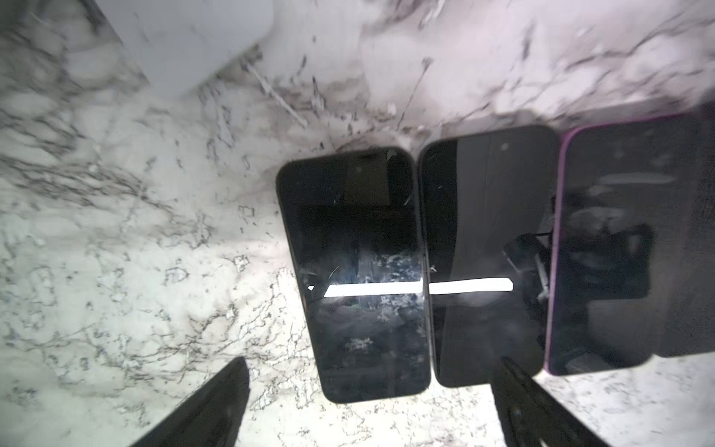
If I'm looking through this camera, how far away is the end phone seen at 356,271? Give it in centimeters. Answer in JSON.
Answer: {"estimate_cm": 14.0}
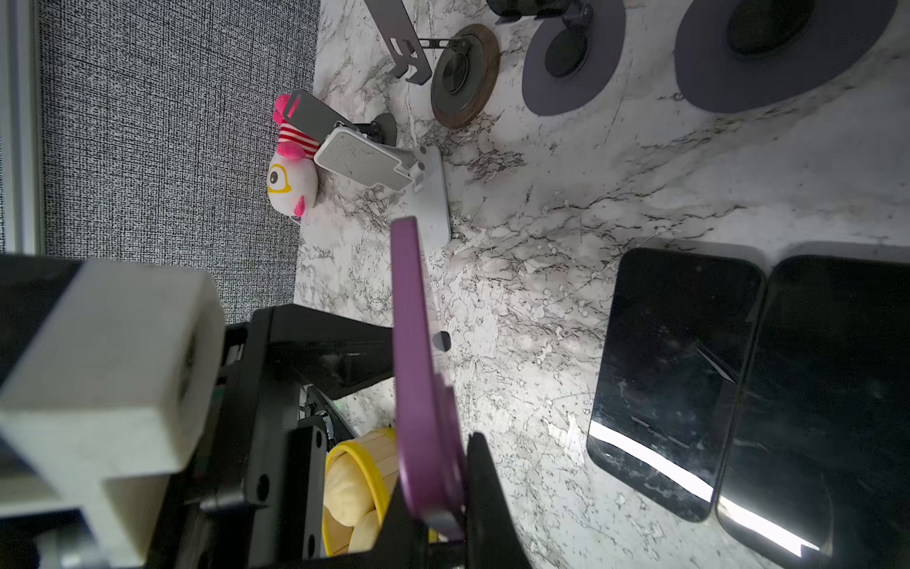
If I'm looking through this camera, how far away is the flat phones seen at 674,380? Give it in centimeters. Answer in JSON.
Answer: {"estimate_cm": 19.1}
